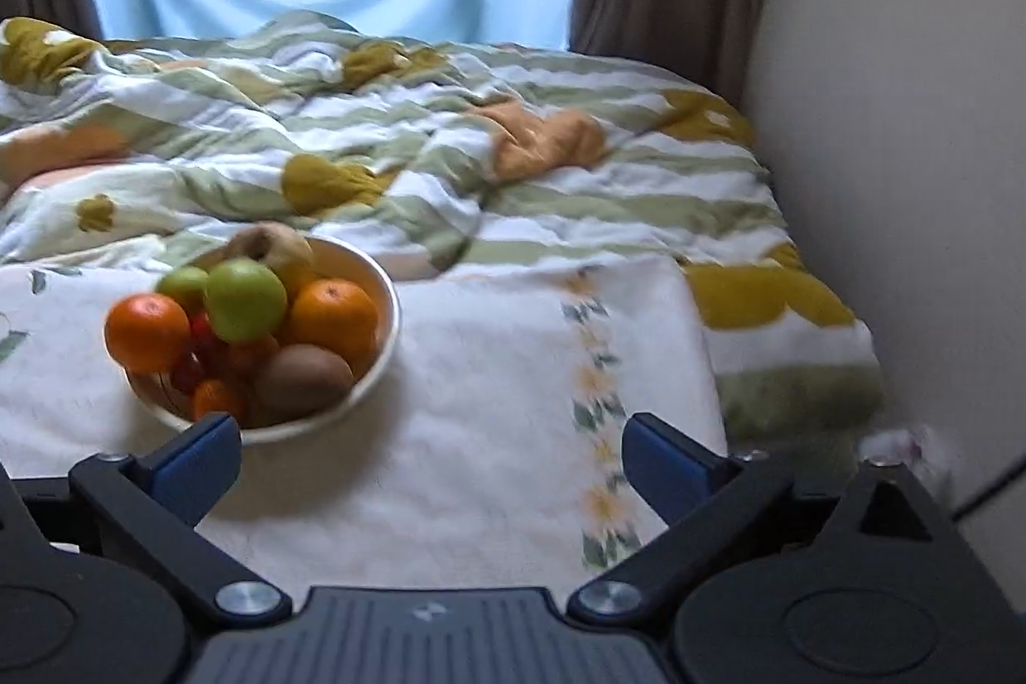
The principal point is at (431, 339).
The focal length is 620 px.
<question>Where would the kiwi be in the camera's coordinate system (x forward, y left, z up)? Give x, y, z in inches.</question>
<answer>14.2, 3.0, -2.5</answer>
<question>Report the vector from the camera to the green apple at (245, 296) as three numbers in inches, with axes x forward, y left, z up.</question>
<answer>14.6, 4.4, -0.5</answer>
